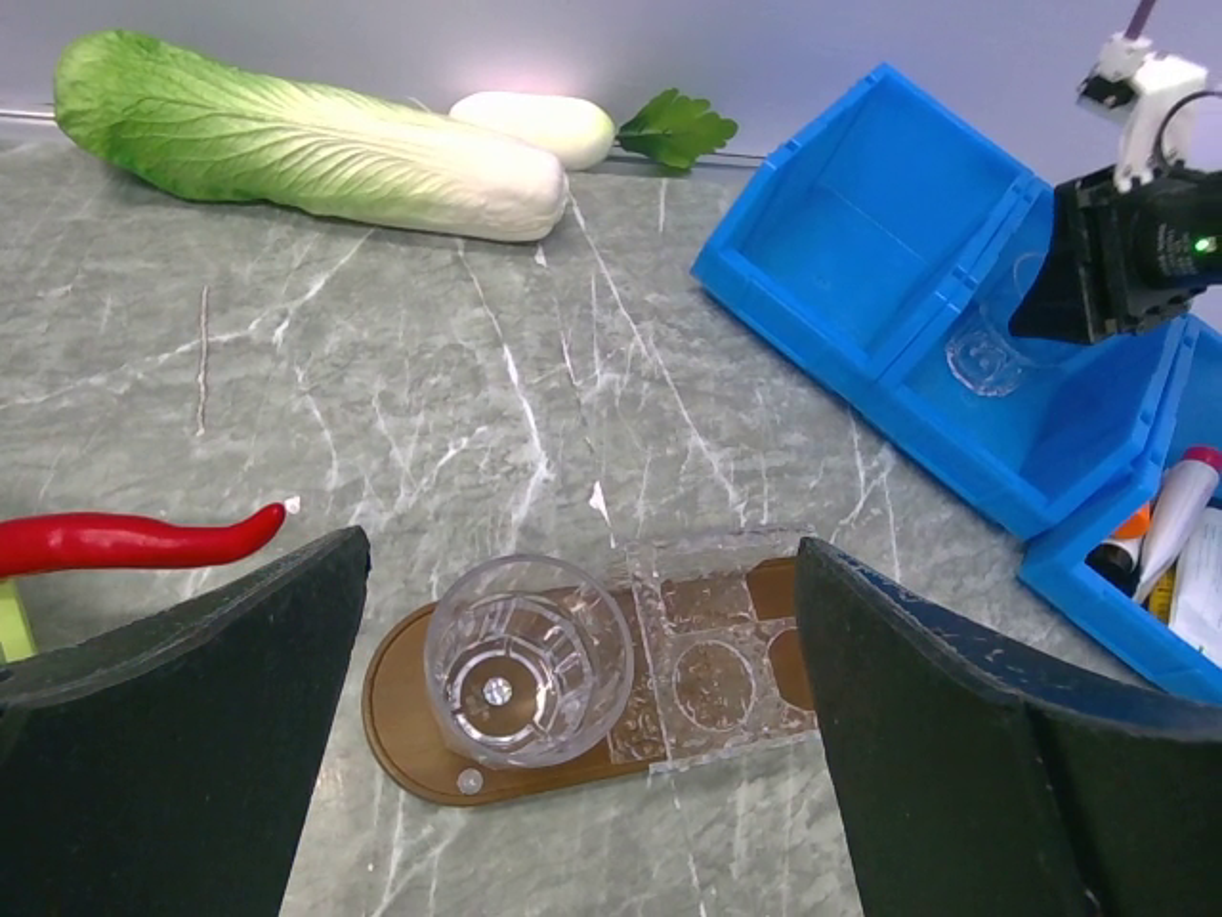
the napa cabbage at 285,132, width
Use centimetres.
7.7 cm

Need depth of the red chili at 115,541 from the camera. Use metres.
0.267 m

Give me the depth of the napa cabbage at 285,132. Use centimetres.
44.7 cm

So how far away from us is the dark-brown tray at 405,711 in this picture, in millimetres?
355 mm

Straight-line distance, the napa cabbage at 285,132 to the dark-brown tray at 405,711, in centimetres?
34.5 cm

